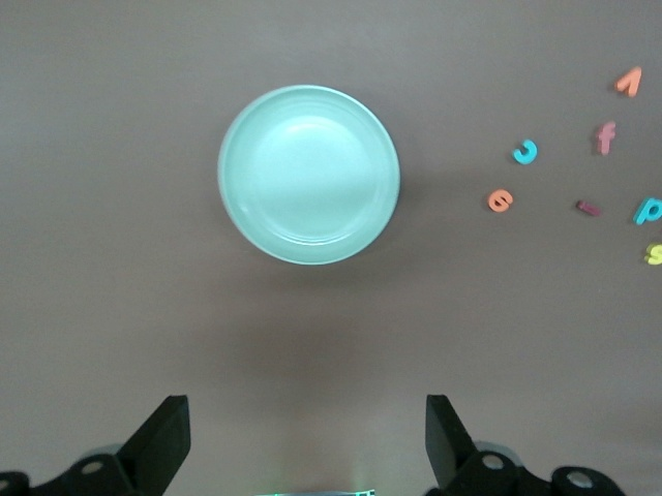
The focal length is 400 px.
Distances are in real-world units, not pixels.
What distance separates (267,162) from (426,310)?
271 millimetres

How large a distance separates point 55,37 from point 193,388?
456 mm

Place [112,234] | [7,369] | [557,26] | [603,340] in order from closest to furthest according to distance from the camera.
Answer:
[557,26] → [112,234] → [603,340] → [7,369]

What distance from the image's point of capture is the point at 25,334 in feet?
1.786

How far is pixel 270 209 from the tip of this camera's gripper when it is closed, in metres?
0.334

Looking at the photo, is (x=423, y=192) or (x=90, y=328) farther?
(x=90, y=328)

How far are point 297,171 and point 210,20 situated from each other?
0.178 metres

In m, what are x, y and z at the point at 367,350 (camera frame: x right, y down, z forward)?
(0.045, 0.132, 0.539)

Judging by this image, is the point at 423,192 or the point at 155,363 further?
the point at 155,363

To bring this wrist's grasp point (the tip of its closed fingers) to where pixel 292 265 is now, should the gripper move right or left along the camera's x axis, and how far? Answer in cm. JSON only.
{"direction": "left", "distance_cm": 4.2}

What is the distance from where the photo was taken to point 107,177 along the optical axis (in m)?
0.470

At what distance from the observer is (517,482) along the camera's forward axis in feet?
0.322

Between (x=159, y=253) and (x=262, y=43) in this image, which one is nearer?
(x=262, y=43)

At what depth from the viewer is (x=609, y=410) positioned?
563 mm

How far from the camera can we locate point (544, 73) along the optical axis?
0.423 metres

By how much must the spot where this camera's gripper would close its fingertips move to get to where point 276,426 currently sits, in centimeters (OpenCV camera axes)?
(-7.4, 19.3, 42.1)

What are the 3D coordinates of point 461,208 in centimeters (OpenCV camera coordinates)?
(15.1, -5.2, 47.3)

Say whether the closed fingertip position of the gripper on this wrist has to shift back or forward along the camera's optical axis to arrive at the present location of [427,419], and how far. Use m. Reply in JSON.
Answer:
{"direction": "back", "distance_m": 0.020}

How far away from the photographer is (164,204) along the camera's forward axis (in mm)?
480

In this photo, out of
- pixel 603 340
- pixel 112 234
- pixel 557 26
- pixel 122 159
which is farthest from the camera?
pixel 603 340

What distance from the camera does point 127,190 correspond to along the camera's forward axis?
47.5cm

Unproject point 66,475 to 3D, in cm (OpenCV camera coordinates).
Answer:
(-6.8, 5.7, 10.1)

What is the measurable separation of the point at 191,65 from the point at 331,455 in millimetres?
556

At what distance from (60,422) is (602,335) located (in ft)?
2.555

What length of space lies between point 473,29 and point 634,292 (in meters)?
0.379

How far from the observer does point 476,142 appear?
447mm

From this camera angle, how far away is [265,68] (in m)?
0.428
